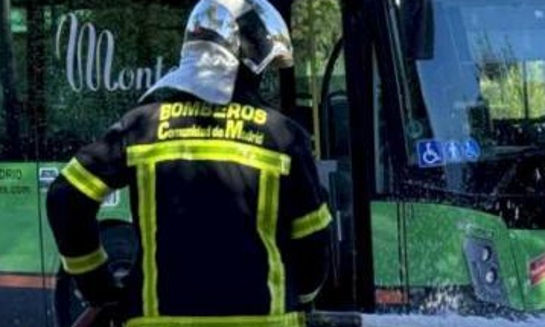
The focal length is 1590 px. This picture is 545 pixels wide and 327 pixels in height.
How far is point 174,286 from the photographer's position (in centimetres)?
416

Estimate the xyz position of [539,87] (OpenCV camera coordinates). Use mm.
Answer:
(1597, -455, 9496)

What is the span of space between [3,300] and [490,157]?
3.52 metres

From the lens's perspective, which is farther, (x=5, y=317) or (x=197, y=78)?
(x=5, y=317)

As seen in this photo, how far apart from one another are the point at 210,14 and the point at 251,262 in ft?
2.43

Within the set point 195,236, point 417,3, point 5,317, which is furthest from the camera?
point 5,317

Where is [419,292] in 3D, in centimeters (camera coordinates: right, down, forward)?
(85, 75, 918)

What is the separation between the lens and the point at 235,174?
4.14 m

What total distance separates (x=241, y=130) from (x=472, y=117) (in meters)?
5.19

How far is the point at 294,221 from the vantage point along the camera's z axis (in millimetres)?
4244

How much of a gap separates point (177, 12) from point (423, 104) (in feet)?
5.94

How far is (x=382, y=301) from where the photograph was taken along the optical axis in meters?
9.29

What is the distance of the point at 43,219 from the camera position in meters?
10.4

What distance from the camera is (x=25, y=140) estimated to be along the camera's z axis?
10617 mm

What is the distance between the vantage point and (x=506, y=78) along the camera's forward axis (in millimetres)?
9356

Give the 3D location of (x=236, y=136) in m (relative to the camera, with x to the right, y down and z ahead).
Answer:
(-0.09, -0.07, 4.18)

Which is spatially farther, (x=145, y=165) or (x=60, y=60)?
(x=60, y=60)

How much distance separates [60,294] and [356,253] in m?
2.18

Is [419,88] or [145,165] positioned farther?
[419,88]

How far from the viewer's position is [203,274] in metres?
4.13

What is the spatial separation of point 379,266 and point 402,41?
52.0 inches

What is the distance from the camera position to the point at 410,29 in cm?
914

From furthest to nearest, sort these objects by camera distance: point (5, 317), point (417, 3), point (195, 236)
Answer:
point (5, 317) → point (417, 3) → point (195, 236)
